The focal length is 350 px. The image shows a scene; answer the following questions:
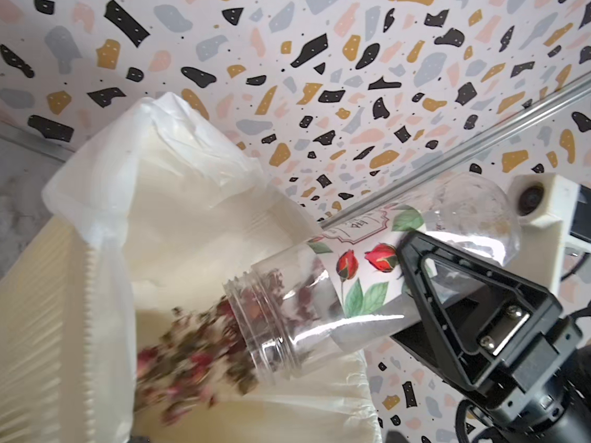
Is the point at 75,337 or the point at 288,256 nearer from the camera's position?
the point at 75,337

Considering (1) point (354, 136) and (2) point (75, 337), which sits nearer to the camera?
(2) point (75, 337)

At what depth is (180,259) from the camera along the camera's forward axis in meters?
0.324

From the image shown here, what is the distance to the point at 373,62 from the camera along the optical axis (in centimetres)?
58.2

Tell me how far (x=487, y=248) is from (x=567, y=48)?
0.693m

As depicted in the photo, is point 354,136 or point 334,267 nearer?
point 334,267

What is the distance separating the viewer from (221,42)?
46.0cm

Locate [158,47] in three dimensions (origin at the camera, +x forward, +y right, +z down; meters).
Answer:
(0.436, -0.169, -0.195)

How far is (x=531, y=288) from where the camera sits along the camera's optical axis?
0.178m

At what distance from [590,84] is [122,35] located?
856 mm

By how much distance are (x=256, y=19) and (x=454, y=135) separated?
54.0cm

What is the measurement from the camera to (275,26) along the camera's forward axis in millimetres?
473

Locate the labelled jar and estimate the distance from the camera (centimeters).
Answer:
(317, 301), 16.5 centimeters

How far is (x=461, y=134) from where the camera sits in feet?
2.705

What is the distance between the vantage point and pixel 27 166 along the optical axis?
43.8cm

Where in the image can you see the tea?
[192, 359]

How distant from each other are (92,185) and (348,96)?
538 millimetres

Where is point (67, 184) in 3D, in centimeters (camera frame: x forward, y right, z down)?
(15.6, -10.4, -1.5)

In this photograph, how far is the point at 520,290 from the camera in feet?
0.586
